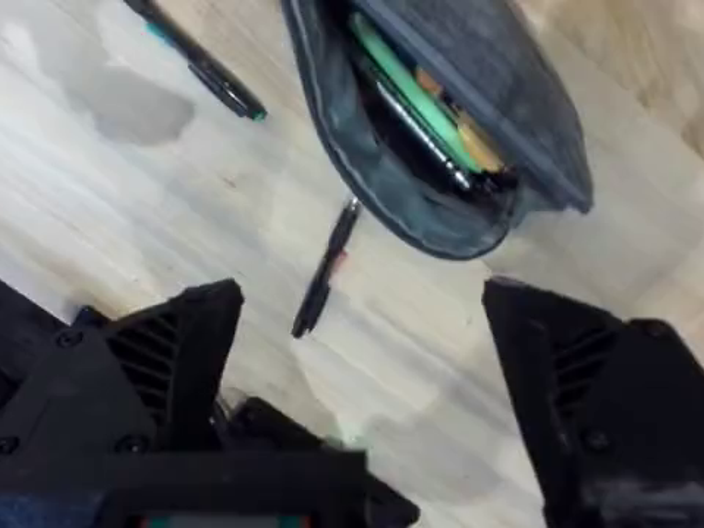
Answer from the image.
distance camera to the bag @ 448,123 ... 29.9 centimetres
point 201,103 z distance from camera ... 36.3 centimetres
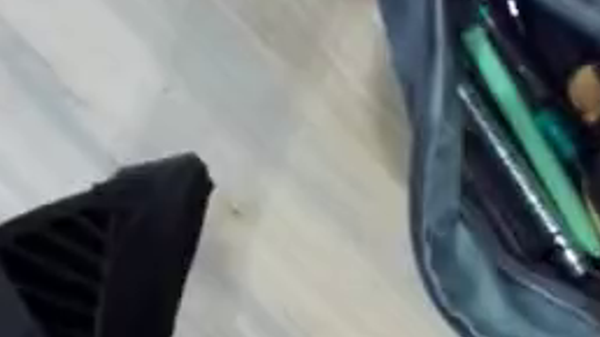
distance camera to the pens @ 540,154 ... 34.4 centimetres
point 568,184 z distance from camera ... 34.6 centimetres
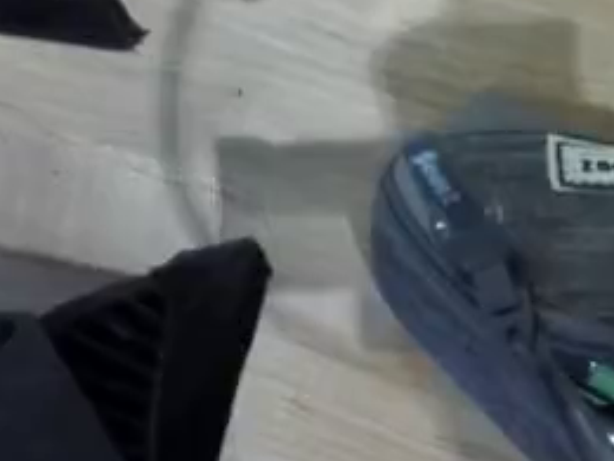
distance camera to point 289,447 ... 31.5 centimetres
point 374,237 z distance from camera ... 25.3 centimetres
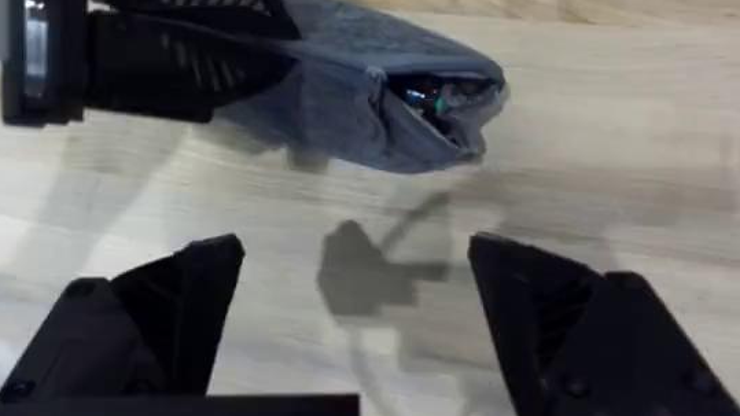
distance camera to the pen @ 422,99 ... 28.3 centimetres
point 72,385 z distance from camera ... 11.0 centimetres
